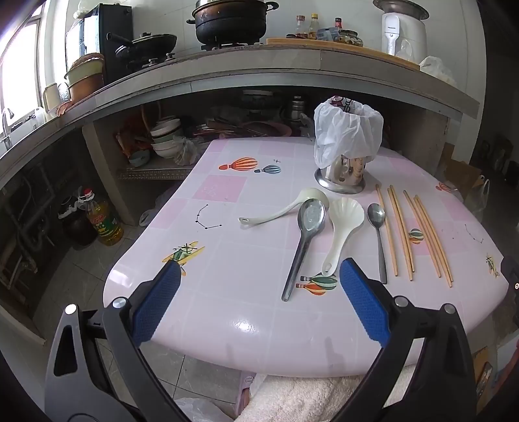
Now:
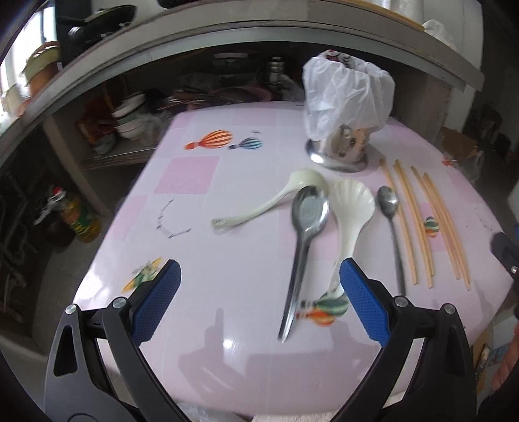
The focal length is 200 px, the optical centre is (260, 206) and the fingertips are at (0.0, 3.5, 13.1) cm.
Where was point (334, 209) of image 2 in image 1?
[331, 218]
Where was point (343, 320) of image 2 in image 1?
[332, 293]
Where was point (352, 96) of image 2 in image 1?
[346, 133]
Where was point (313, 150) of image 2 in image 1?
[320, 176]
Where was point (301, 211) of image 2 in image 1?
[305, 215]
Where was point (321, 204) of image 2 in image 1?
[320, 211]
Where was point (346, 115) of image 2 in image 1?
[343, 148]
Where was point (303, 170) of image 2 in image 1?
[310, 189]
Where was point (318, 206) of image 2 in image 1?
[318, 213]
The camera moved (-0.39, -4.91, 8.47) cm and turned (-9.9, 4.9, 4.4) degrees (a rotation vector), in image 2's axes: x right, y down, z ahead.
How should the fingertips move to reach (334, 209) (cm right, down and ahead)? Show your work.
Same point in image 1: (331, 218)
Lens distortion: small
With the camera's turn undone = (331, 218) rotated by (9.9, -4.9, -4.4) degrees = (312, 179)
Shift in y = 179 - 209 = -30 px
Pixels from centre = 179 - 206 = -27 px
Depth = (focal length · move down - pixels from centre · move ahead) / shift = (200 · (-4.91) - (-27) · 8.47) / (-30) = (-982 - (-228.69)) / (-30) = -753.31 / (-30) = 25.1 cm
Right of the camera ≈ 9.8 cm
Down from the camera ≈ 0.4 cm
From the fingertips = (right, down, depth) - fingertips = (9.8, 0.4, 25.1) - (0.0, 3.5, 13.1) = (9.8, -3.1, 12.0) cm
Between the fingers? no
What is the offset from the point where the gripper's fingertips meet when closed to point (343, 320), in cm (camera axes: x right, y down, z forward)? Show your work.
Same point in image 1: (332, 293)
Lens distortion: too large to triangulate
Estimated depth ≈ 15.9 cm
Right of the camera ≈ 8.1 cm
Down from the camera ≈ 11.1 cm
From the fingertips = (right, down, depth) - fingertips = (8.1, 11.1, 15.9) - (0.0, 3.5, 13.1) = (8.1, 7.6, 2.8) cm
Between the fingers? no
